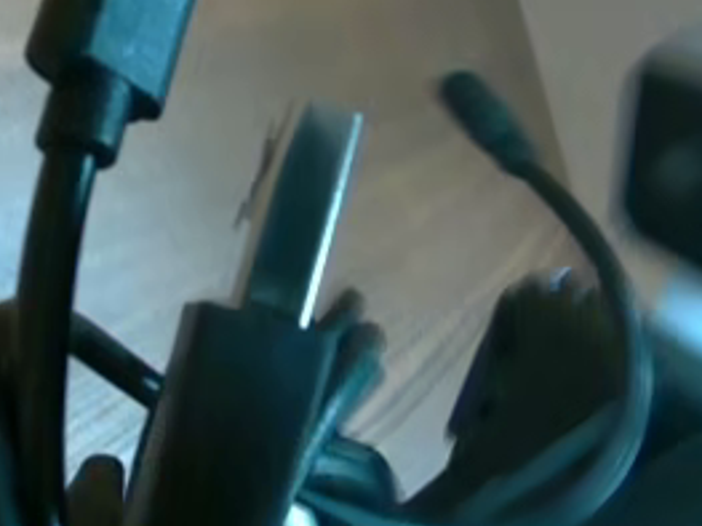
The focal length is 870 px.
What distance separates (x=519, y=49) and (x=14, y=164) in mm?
596

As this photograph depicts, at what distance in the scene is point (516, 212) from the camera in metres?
0.760

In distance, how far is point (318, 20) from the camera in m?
0.535

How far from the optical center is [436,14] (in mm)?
684

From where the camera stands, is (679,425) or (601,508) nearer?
(601,508)

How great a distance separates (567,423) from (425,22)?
1.788 feet

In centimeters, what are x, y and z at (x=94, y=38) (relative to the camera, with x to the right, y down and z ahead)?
(-2.6, -2.3, 8.3)

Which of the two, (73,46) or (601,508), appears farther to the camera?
(601,508)

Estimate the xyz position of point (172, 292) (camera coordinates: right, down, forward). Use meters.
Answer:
(-0.082, 0.014, 0.395)

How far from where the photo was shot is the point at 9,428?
0.240 feet

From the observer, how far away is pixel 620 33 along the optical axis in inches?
32.66

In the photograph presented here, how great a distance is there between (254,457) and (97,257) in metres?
0.303

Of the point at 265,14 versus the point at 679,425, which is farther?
the point at 265,14

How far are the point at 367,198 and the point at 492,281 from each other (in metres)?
0.179

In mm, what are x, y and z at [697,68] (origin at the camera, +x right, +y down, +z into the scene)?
(55, -32, 153)

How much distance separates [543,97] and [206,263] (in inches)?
20.59

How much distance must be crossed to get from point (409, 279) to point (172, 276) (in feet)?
0.740

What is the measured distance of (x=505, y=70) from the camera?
786mm

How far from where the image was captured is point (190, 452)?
7.2cm

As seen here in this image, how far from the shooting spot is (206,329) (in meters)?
0.074

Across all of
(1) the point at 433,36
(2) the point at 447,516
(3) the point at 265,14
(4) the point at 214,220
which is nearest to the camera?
(2) the point at 447,516

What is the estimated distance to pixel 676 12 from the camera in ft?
2.642

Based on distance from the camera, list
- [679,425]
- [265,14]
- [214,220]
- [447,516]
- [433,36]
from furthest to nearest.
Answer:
[433,36]
[265,14]
[214,220]
[679,425]
[447,516]
